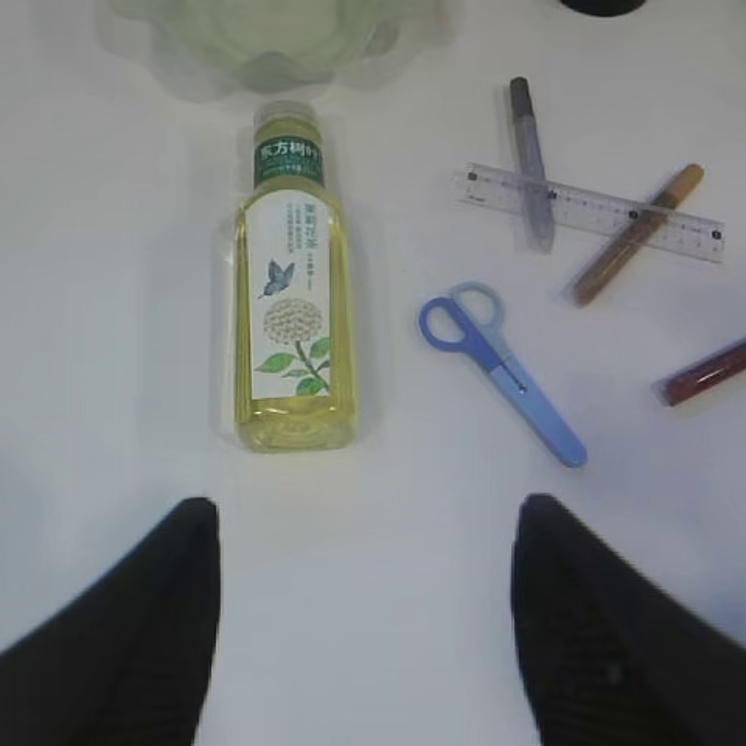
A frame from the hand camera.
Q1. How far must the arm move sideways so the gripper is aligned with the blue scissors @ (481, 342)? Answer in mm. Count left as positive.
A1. -69

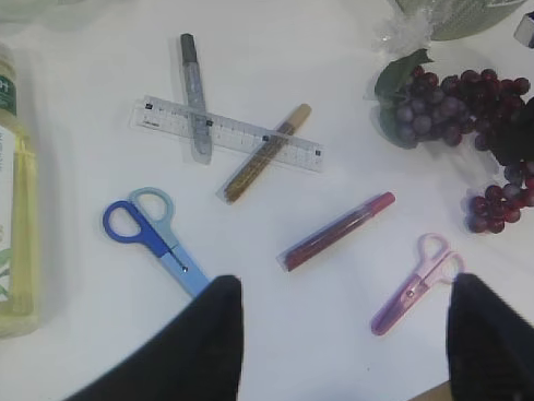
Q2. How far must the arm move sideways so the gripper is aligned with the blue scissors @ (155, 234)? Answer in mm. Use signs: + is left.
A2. 143

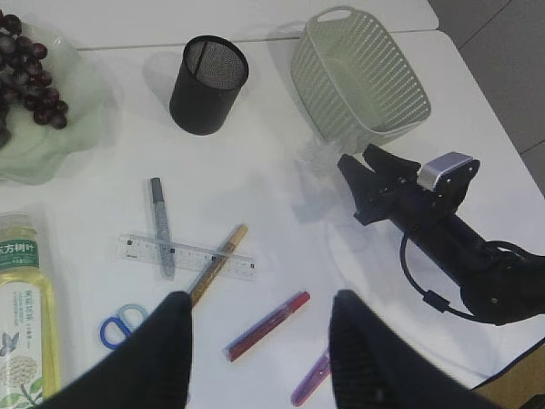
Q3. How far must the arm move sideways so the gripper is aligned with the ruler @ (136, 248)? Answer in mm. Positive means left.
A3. 141

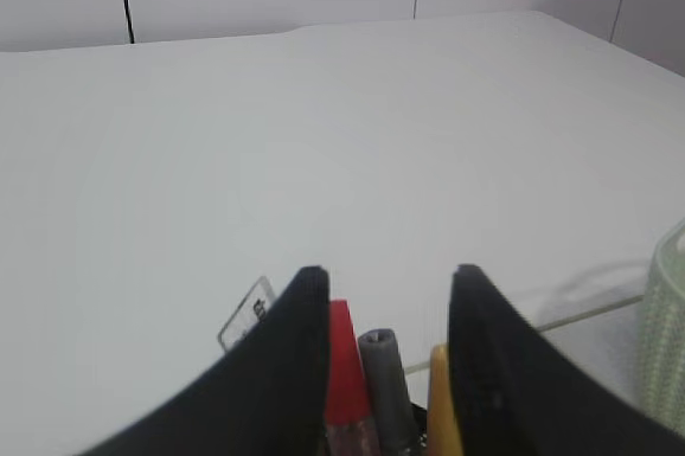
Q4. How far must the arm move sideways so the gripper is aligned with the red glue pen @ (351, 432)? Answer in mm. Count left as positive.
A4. 11

